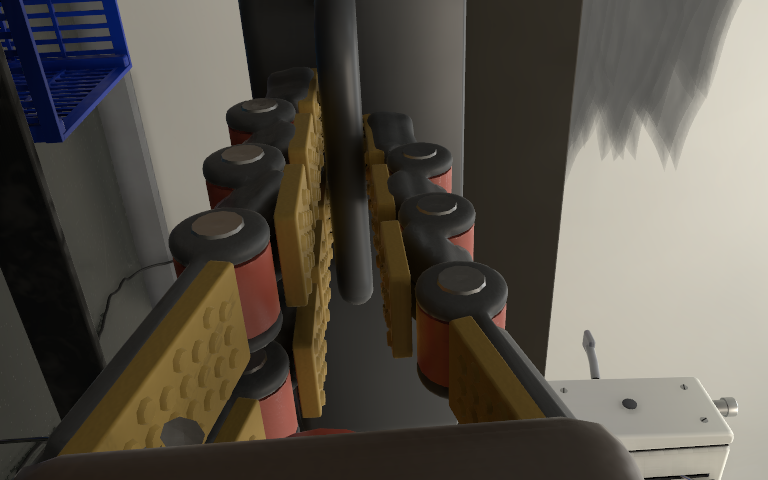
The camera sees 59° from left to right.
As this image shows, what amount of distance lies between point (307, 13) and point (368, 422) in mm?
149

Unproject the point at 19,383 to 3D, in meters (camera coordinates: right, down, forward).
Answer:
(-0.693, 0.273, 1.294)

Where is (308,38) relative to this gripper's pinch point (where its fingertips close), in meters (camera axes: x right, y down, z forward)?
(-0.011, -0.038, 0.013)

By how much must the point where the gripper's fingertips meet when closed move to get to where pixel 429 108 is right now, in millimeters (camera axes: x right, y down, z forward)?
(22, -21, 24)

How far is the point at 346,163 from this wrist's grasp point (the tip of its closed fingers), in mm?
4

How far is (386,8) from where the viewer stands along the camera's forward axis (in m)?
0.177

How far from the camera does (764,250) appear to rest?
2.099 meters

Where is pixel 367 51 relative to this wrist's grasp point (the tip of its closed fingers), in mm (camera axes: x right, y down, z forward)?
(5, -35, 15)

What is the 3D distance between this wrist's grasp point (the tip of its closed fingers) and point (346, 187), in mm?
3

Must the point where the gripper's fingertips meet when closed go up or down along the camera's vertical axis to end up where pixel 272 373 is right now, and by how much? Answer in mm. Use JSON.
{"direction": "down", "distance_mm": 38}

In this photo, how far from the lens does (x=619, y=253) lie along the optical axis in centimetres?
208.0

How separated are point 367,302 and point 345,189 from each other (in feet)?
0.214

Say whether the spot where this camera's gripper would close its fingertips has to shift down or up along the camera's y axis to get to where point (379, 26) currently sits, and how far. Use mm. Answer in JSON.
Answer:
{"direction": "up", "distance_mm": 41}

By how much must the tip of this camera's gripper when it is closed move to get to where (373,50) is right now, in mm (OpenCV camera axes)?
(7, -35, 15)

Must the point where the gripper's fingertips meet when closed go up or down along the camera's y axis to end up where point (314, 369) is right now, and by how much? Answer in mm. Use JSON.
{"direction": "down", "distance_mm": 39}

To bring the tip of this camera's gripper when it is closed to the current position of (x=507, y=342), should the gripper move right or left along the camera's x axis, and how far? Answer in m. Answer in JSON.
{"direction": "right", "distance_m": 0.027}

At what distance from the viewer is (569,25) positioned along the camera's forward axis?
0.746 feet

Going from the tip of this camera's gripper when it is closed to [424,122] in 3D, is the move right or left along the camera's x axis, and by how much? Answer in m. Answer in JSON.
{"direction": "right", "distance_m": 0.021}

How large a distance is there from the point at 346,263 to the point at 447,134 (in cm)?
4.9

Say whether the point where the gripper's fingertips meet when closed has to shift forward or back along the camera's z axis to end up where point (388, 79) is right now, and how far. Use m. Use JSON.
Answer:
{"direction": "forward", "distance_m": 0.019}
